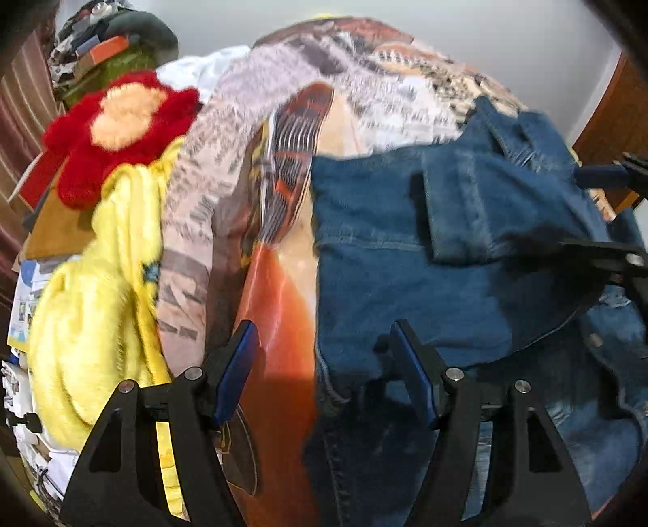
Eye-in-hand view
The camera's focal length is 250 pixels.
Comparing the spot at 291,366 with the spot at 420,245, the object at greater depth is the spot at 420,245.
The distance from the camera to the spot at 533,252 comes out to 151 millimeters.
The spot at 329,255 is at a depth of 178 millimeters.
As far as I can tell, the spot at 361,405 is 127 millimeters from the camera.
